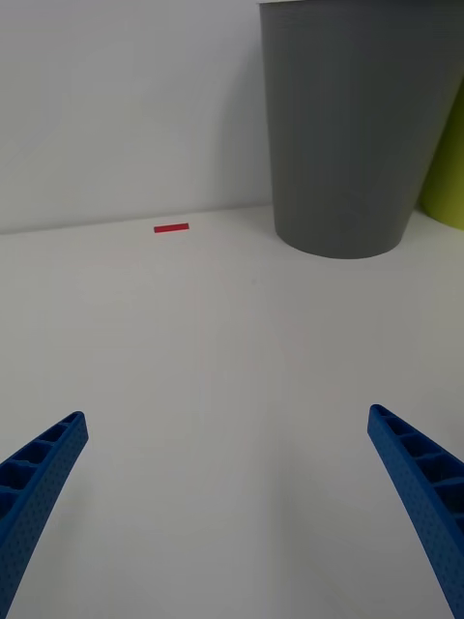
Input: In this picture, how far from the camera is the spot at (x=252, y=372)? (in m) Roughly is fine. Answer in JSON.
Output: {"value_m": 0.29}
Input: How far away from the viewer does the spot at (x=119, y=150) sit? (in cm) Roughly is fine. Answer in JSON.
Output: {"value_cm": 47}
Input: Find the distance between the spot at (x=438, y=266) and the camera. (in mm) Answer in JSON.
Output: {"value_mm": 403}
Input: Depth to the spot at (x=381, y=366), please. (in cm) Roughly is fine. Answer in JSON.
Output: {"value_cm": 29}
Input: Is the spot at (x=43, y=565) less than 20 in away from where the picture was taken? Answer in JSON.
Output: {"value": true}
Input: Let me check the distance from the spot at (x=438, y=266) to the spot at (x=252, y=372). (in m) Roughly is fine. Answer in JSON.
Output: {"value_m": 0.25}
